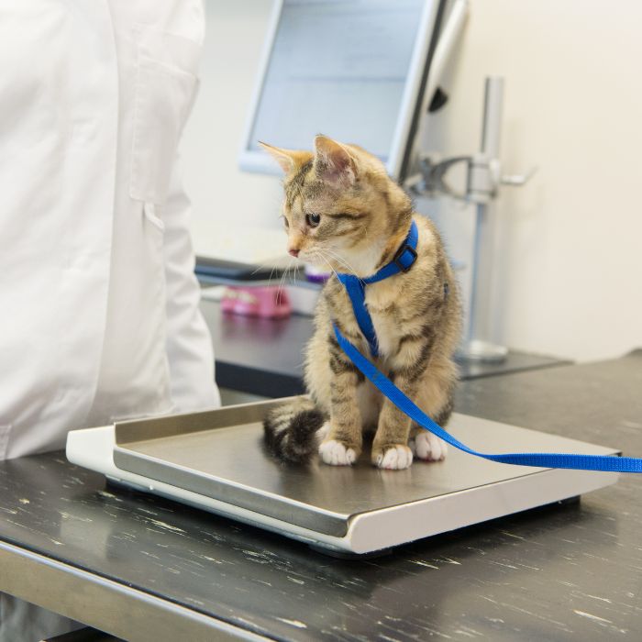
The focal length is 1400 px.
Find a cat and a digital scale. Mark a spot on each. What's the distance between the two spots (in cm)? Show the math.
Cat: at (396, 305), depth ≈ 118.7 cm
Digital scale: at (328, 491), depth ≈ 109.4 cm
Difference across the image ≈ 15.7 cm
Depth difference = 118.7 - 109.4 = 9.3 cm
Total distance = sqrt(difference across the image^2 + depth difference^2) = sqrt(15.7^2 + 9.3^2) = 18.2 cm
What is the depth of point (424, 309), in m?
1.196
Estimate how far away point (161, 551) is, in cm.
107.4
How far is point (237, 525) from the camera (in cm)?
113.2
